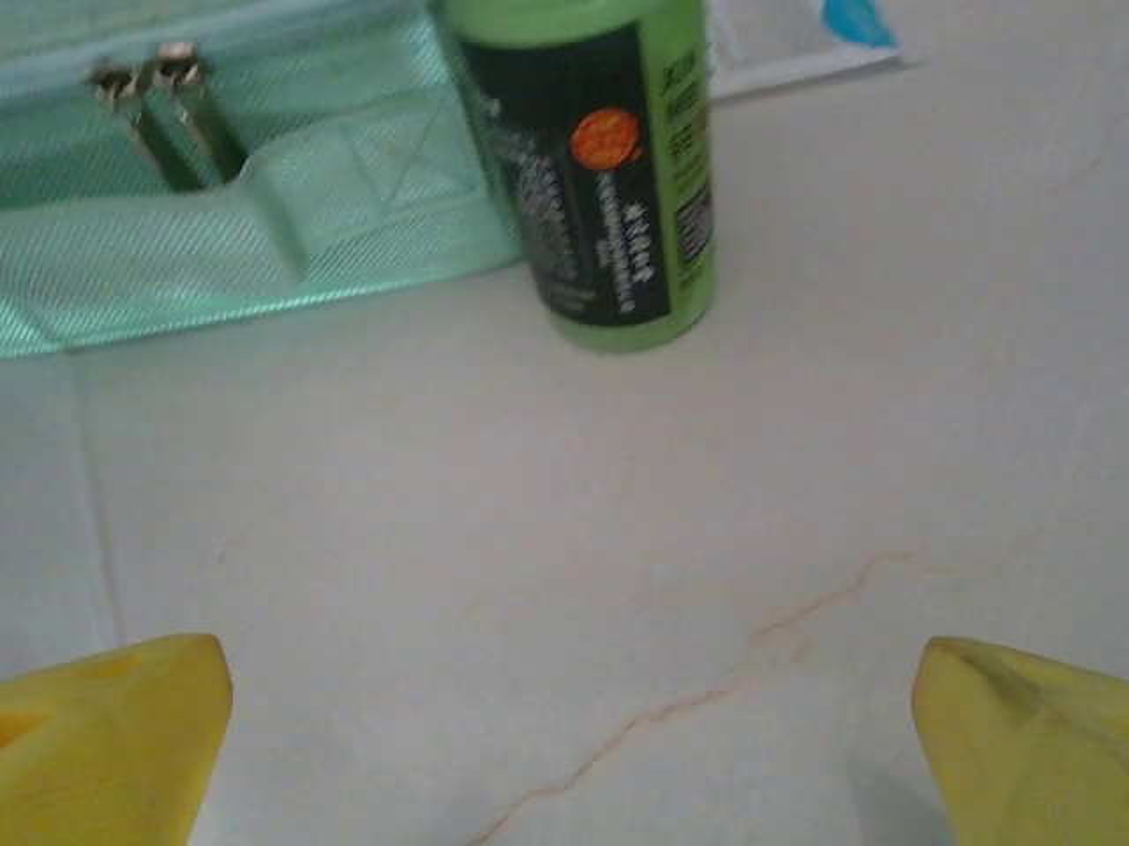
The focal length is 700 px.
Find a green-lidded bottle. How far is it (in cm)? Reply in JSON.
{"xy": [590, 89], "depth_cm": 12.3}
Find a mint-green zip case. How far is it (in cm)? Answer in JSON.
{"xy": [362, 194], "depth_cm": 18.1}
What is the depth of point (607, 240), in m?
0.151
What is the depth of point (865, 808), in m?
0.115
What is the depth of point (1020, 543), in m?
0.134
